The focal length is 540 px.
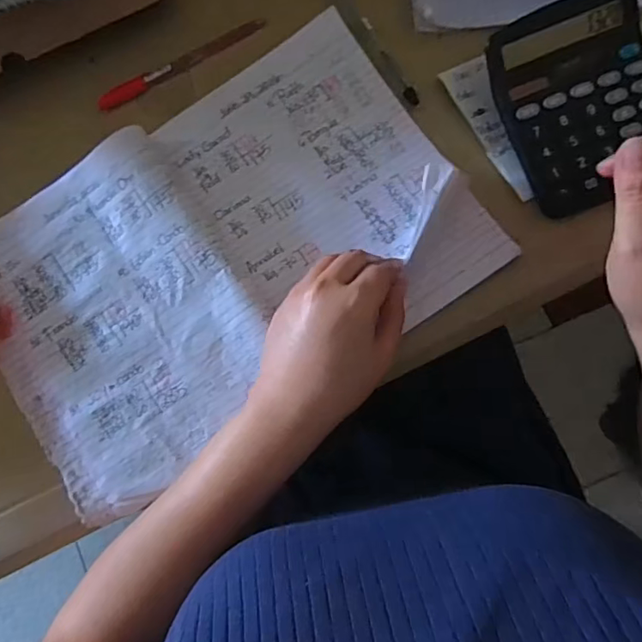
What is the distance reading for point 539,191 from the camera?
1.403 feet

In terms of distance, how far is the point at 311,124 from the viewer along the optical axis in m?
0.445

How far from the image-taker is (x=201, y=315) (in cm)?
40.1

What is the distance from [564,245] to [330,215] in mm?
176

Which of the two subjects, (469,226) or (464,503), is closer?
(464,503)

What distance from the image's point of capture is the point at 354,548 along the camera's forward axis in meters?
0.287

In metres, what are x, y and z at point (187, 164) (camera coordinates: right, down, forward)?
(-0.108, -0.124, 0.435)

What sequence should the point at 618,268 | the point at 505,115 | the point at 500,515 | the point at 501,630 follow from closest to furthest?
the point at 501,630 → the point at 500,515 → the point at 618,268 → the point at 505,115

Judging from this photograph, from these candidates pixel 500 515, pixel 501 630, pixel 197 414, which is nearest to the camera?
pixel 501 630

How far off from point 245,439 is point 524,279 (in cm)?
24.0

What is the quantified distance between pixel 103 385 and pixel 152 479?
0.078m

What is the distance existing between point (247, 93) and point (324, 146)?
0.249ft

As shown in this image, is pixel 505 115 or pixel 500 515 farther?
pixel 505 115

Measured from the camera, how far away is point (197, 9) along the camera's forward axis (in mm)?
470

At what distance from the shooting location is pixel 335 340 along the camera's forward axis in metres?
0.332

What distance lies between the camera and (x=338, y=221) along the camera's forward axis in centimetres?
42.9

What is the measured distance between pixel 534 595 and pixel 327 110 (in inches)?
14.41

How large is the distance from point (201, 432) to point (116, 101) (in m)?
0.280

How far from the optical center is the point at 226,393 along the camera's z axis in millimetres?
391

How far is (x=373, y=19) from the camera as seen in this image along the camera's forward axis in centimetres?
46.8

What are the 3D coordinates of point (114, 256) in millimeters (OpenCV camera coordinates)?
(-160, -49, 411)

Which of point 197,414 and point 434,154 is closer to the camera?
point 197,414

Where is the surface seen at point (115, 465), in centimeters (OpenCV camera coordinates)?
(-14.9, 10.5, 37.8)
